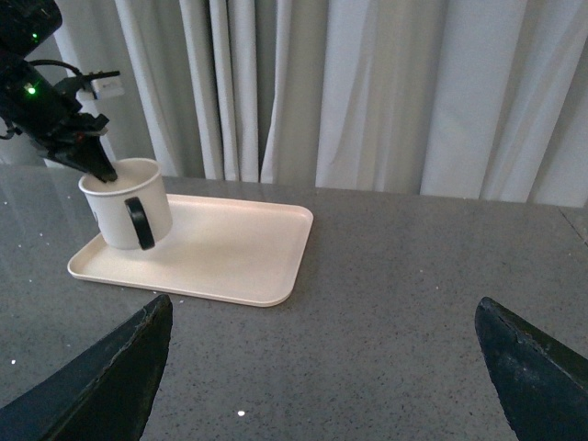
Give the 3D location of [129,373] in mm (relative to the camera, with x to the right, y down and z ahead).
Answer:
(-35, 31, 77)

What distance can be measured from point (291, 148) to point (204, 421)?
477mm

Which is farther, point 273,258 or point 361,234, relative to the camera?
point 361,234

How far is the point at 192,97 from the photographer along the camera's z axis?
65.9 cm

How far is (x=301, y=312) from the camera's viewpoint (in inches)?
16.64

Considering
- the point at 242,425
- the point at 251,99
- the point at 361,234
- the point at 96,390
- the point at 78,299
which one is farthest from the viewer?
the point at 251,99

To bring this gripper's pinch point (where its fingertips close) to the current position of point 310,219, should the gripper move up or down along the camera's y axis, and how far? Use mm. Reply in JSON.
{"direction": "up", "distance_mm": 32}

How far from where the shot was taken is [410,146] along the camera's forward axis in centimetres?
63.2

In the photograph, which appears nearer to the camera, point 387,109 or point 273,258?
point 273,258

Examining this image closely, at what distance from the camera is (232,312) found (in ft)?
1.391

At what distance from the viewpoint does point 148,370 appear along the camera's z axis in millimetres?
85

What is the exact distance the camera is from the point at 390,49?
525 millimetres

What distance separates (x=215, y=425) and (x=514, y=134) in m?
0.564

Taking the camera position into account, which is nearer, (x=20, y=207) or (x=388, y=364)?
(x=388, y=364)

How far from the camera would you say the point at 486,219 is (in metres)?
0.594

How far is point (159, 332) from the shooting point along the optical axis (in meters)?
0.090

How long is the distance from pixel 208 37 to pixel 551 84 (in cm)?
51.4

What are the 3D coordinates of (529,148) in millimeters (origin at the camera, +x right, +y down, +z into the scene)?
(365, -119, 562)

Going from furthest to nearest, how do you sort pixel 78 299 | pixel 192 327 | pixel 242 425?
1. pixel 78 299
2. pixel 192 327
3. pixel 242 425

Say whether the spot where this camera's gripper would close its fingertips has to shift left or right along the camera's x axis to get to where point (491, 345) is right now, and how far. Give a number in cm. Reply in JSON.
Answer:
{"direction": "right", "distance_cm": 4.2}

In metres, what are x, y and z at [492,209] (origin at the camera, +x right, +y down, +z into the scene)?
(0.339, -0.026, 0.620)

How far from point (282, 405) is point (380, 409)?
0.087 meters

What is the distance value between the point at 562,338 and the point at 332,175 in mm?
409

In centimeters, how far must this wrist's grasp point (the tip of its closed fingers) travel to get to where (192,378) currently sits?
30.0

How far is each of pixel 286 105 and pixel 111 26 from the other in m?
0.330

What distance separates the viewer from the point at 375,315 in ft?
1.369

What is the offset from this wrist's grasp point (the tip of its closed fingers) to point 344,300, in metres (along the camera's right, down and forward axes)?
(0.052, 0.068, 0.338)
